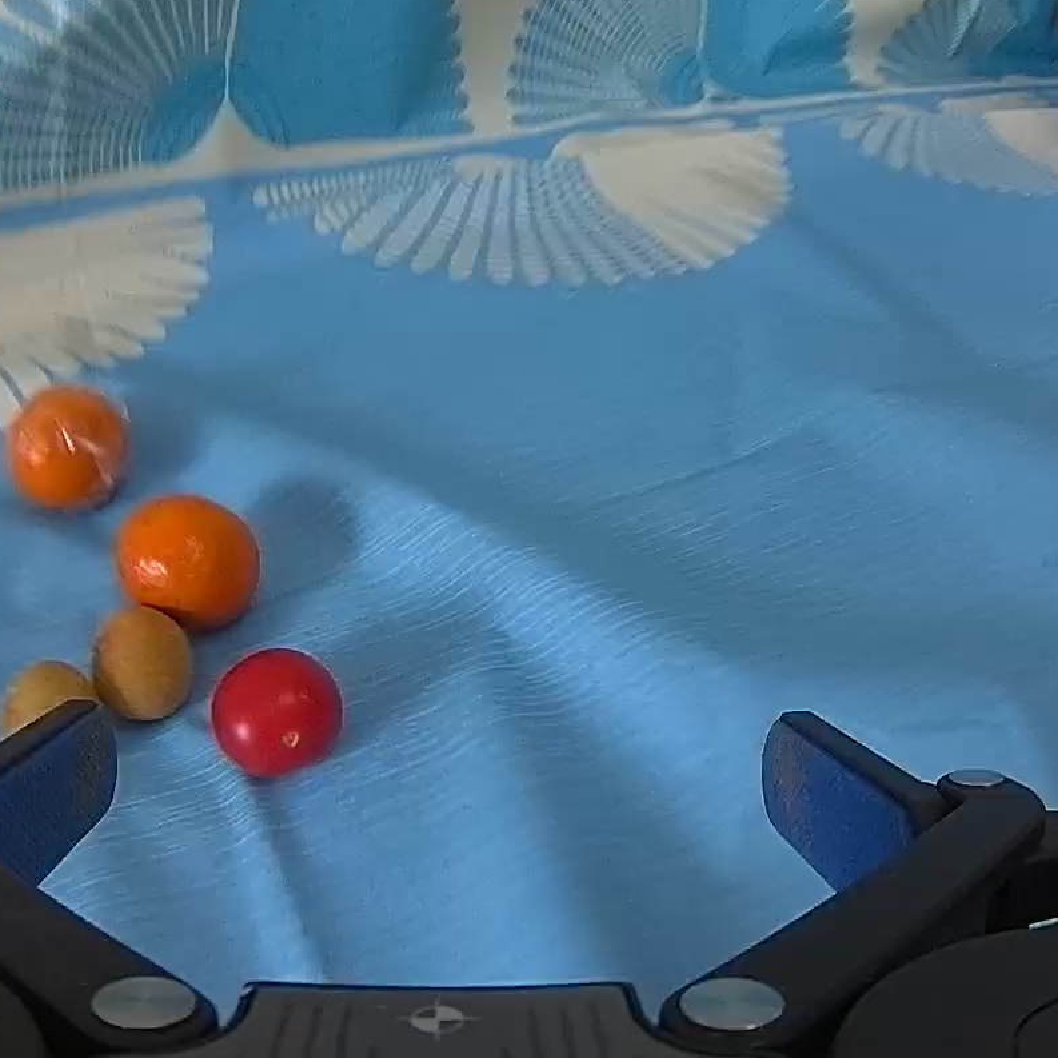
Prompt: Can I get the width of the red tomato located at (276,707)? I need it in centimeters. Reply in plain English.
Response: Measured across, the red tomato located at (276,707) comes to 2.9 cm.

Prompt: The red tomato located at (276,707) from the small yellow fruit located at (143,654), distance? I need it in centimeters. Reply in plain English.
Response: The real-world distance between the red tomato located at (276,707) and the small yellow fruit located at (143,654) is approximately 4.0 cm.

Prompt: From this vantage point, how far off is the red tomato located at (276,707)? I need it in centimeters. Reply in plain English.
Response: Seen from the camera, the red tomato located at (276,707) lies at a depth of 21.1 cm.

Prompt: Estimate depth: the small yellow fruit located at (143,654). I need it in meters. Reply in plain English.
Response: The distance from the camera to the small yellow fruit located at (143,654) is 0.228 m.

